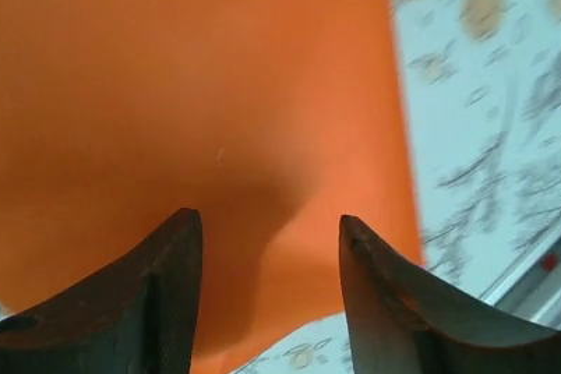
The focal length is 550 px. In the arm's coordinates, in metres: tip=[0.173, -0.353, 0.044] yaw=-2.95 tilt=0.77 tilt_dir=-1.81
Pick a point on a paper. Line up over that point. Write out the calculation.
Paper: pixel (102, 28)
Where the gripper would land: (233, 195)
Offset right in the picture ≈ -0.039 m
Offset up in the picture ≈ 0.052 m
Picture right, in the arm's axes = (cos(yaw), sin(yaw)) = (cos(-2.95), sin(-2.95)) = (-0.982, -0.190)
Picture up, in the arm's axes = (-sin(yaw), cos(yaw)) = (0.190, -0.982)
Move = offset right × picture right + offset up × picture up = -0.039 × (-0.982, -0.190) + 0.052 × (0.190, -0.982) = (0.048, -0.044) m
Target = tip + move = (0.173, -0.353) + (0.048, -0.044) = (0.221, -0.397) m
Length of the move = √(0.048² + (-0.044)²) = 0.065 m
Lined up before moving (within 0.02 m)? 0.065 ≥ 0.02, so no
